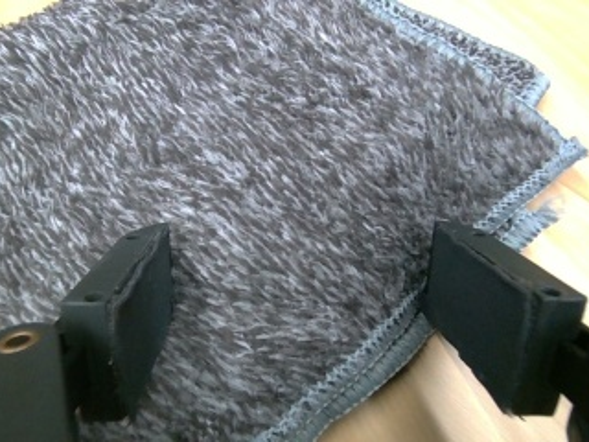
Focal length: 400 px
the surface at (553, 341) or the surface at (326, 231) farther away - The surface at (326, 231)
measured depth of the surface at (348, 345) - 8.9 centimetres
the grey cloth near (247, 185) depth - 10.3 centimetres
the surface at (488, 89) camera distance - 11.9 centimetres
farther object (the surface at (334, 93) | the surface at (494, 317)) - The surface at (334, 93)
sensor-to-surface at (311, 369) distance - 8.7 centimetres
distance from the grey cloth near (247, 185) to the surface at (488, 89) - 7.6 centimetres
